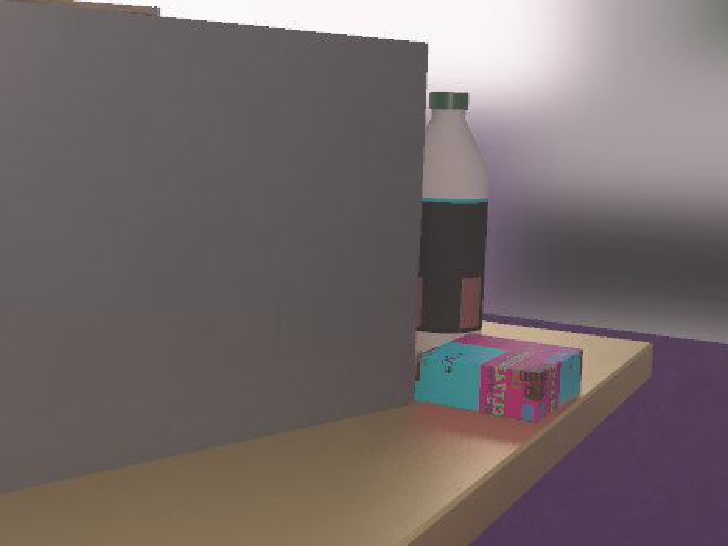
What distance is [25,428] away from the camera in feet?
1.565

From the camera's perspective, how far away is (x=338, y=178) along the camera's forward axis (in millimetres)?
586

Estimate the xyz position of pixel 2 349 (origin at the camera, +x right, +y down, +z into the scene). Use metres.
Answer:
(-0.162, 0.034, 0.464)

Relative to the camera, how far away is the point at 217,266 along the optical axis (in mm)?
538

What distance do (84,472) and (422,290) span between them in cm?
35.3

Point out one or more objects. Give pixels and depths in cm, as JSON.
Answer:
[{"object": "bottle", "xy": [451, 226], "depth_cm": 78.4}, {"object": "box", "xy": [500, 377], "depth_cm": 63.1}]

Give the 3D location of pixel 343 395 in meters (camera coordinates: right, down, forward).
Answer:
(-0.012, 0.071, 0.610)

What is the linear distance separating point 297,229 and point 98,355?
0.434 feet

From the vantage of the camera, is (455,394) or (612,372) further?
(612,372)

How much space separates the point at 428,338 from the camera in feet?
2.618

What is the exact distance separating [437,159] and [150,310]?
33.0 cm

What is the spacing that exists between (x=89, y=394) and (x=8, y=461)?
4.8 cm

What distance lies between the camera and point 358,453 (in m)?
0.553

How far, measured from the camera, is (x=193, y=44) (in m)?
0.510

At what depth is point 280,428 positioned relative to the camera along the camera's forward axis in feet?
1.908

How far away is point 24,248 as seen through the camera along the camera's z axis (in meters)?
0.464

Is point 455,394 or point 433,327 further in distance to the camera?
point 433,327
